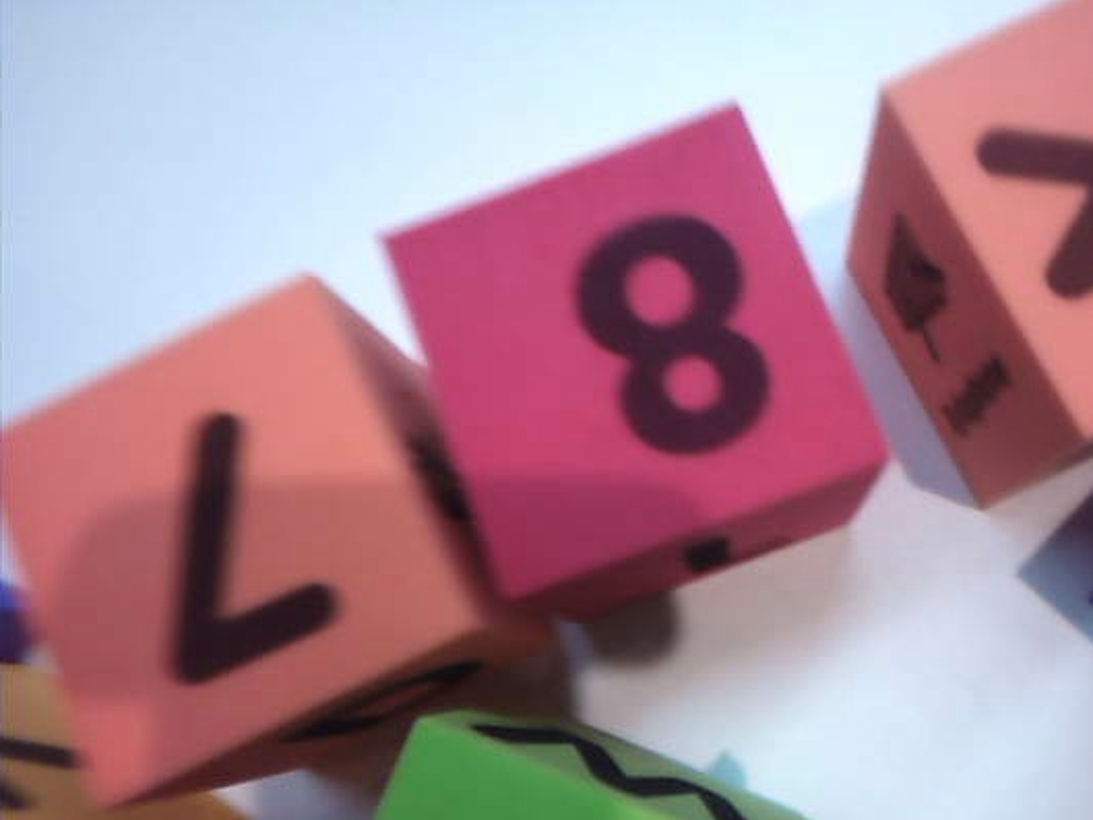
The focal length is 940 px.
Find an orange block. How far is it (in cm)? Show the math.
Position in the image: (248, 562)
Opposite edges: (149, 353), (321, 714)
Size in pixels = √((321 − 149)² + (714 − 353)²) = 400 px
Real size ≈ 5.1 cm
Depth = focal length × real size / size in pixels = 940 × 5.1 / 400 = 12.0 cm
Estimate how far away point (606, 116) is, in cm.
17.5
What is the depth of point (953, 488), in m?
0.159
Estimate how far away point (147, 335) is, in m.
0.175
